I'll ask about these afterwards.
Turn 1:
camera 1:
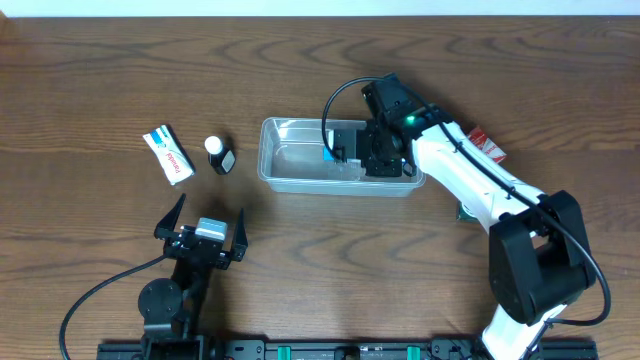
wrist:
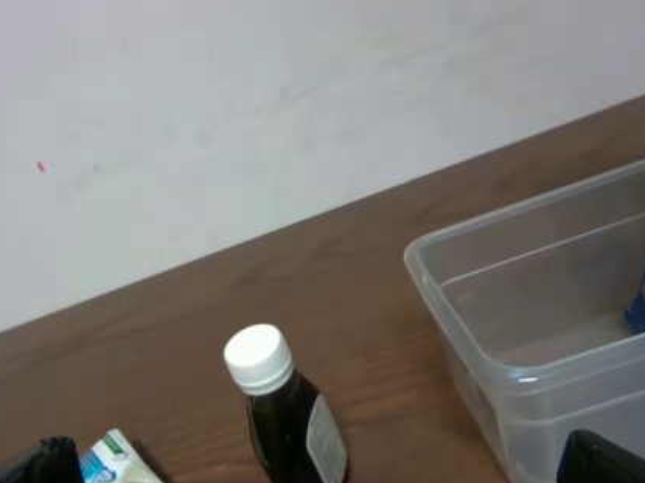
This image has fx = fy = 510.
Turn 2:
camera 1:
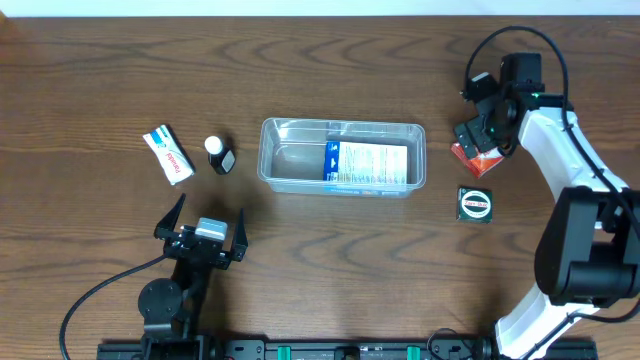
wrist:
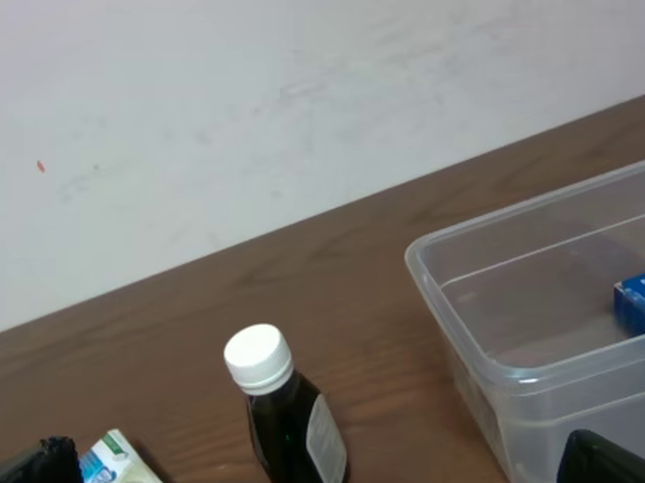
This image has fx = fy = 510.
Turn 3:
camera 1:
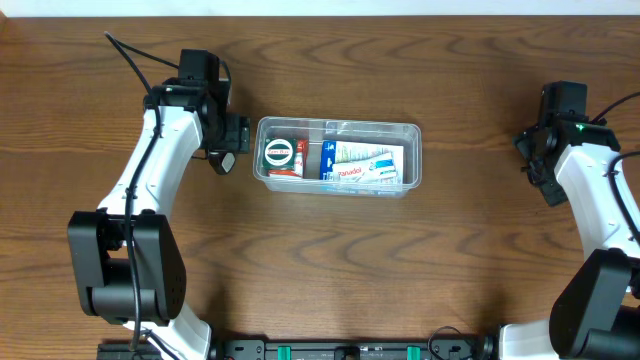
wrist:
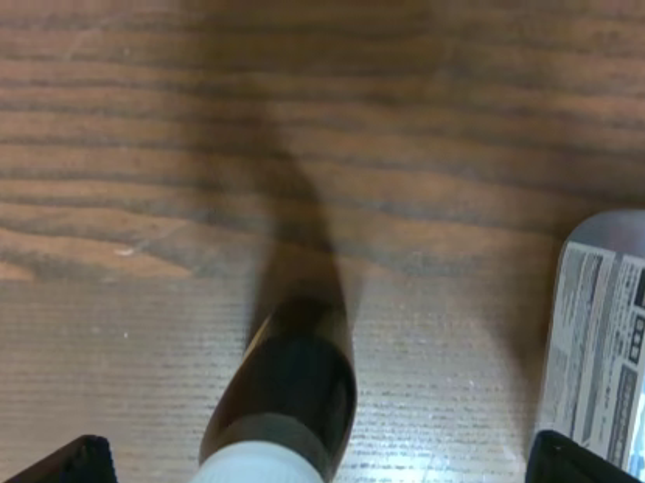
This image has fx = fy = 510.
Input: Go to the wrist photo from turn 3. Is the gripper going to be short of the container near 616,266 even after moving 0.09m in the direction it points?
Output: No
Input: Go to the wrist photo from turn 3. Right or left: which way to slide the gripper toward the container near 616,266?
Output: Right, I think.
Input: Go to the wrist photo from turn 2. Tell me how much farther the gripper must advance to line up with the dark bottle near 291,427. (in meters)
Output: That'd be 0.120m.
